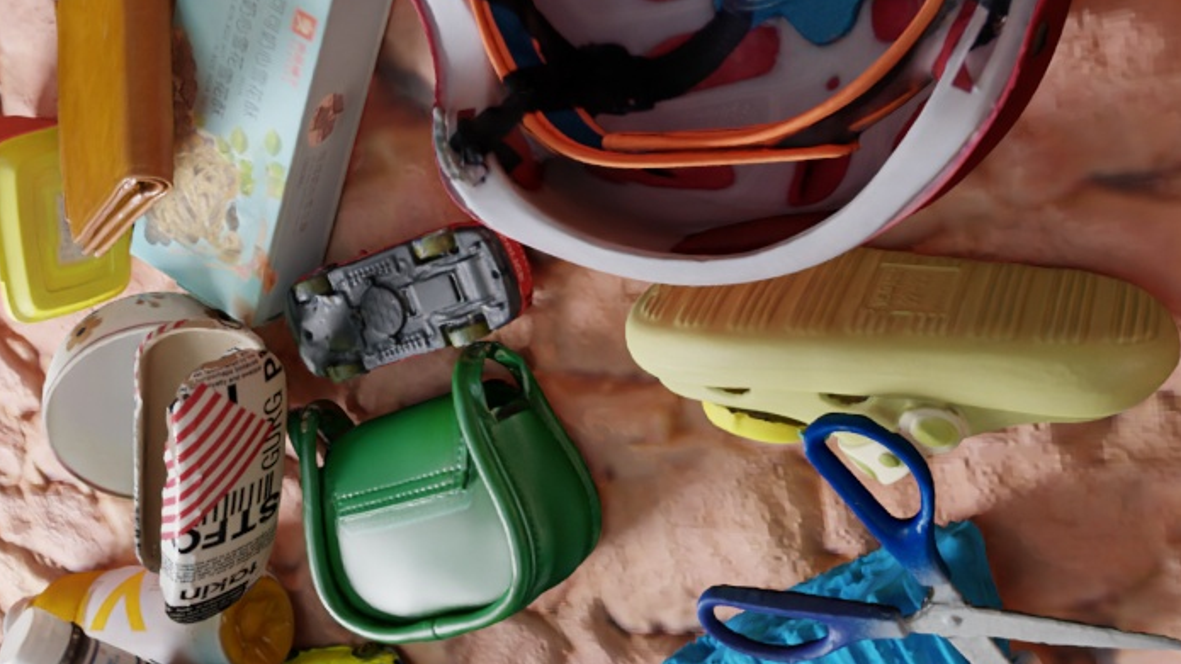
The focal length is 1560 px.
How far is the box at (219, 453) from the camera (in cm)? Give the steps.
Edge pixels: (209, 320), (209, 618)
Actual size ≈ 14.1 cm
Size in pixels = 618 - 320 = 298 px
Depth = focal length * actual size / size in pixels = 1560 * 14.1 / 298 = 73.8 cm
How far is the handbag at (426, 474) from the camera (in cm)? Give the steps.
Edge pixels: (308, 567), (587, 464)
Actual size ≈ 13.4 cm
Size in pixels = sqrt((587 - 308)^2 + (567 - 464)^2) = 297 px
Depth = focal length * actual size / size in pixels = 1560 * 13.4 / 297 = 70.4 cm
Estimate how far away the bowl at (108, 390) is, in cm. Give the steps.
Edge pixels: (187, 294), (69, 474)
Actual size ≈ 10.5 cm
Size in pixels = sqrt((187 - 69)^2 + (474 - 294)^2) = 215 px
Depth = focal length * actual size / size in pixels = 1560 * 10.5 / 215 = 76.2 cm
